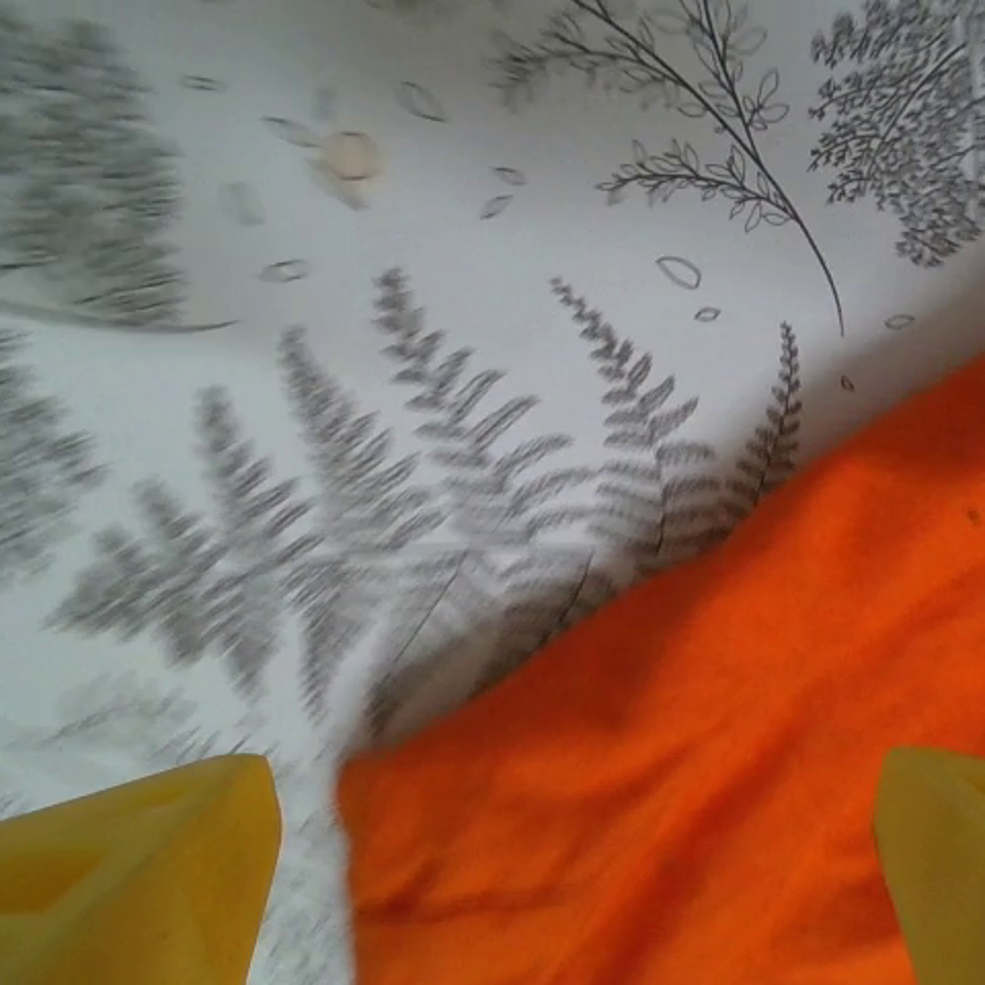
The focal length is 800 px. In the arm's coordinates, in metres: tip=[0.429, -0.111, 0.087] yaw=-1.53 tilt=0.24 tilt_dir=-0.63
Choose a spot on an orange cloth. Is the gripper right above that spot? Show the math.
Orange cloth: at (979, 583)
Spot straight below the gripper: (522, 583)
Gap right in the image ≈ 0.086 m
Gap up in the image ≈ -0.001 m
Image right, in the arm's axes = (cos(yaw), sin(yaw)) = (cos(-1.53), sin(-1.53)) = (0.041, -0.999)
Image up, in the arm's axes = (-sin(yaw), cos(yaw)) = (0.999, 0.041)
Move = gap right × image right + gap up × image up = 0.086 × (0.041, -0.999) + (-0.001) × (0.999, 0.041) = (0.003, -0.086) m
Target = tip + move = (0.429, -0.111) + (0.003, -0.086) = (0.432, -0.197) m
Length of the move = √(0.003² + (-0.086)²) = 0.086 m
Lined up (within 0.02 m)? 0.086 ≥ 0.02, so no
